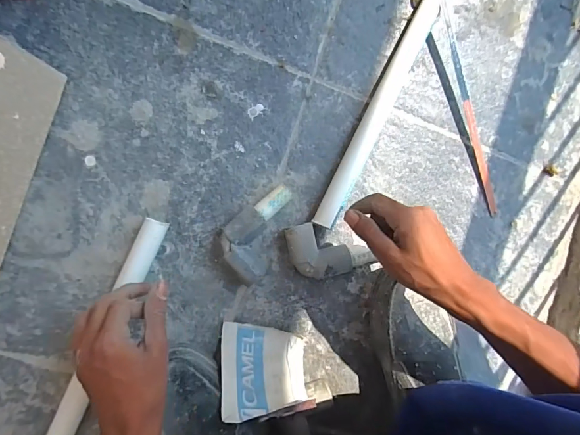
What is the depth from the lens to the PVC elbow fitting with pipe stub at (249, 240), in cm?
42.2
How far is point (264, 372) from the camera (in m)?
0.412
